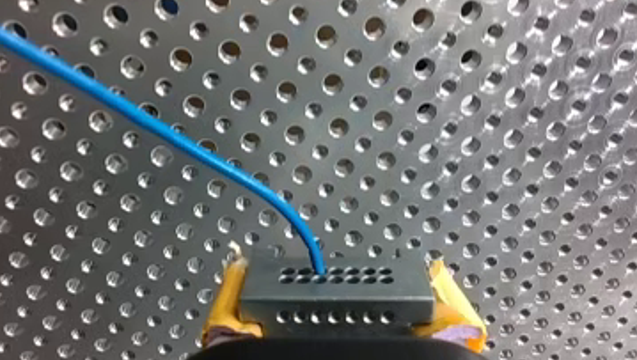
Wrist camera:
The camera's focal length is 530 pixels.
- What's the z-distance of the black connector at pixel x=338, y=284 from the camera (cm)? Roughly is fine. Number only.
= 12
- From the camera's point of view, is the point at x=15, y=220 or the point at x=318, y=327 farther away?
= point at x=15, y=220
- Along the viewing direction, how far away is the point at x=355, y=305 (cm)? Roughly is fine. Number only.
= 11
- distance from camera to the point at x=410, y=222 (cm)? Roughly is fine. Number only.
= 27
